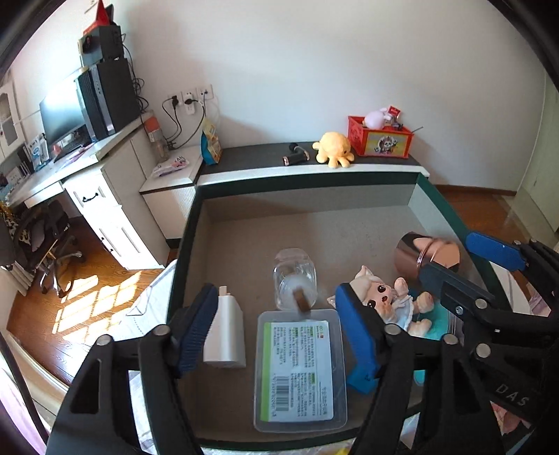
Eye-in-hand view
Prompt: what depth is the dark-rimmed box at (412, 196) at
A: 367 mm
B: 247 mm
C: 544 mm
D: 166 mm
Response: B: 247 mm

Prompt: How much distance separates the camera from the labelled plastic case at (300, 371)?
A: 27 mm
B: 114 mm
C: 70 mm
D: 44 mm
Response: B: 114 mm

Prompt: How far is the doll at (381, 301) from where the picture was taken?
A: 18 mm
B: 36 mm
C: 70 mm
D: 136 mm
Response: D: 136 mm

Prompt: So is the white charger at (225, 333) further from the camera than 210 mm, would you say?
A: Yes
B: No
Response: B: No

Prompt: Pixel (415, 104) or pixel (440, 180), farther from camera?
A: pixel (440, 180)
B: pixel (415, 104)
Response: A: pixel (440, 180)

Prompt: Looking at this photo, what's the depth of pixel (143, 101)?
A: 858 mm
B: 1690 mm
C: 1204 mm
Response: A: 858 mm

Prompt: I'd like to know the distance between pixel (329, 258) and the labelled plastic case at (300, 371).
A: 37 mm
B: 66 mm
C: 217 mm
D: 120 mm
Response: D: 120 mm

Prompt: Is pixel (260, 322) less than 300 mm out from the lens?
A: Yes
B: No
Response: A: Yes

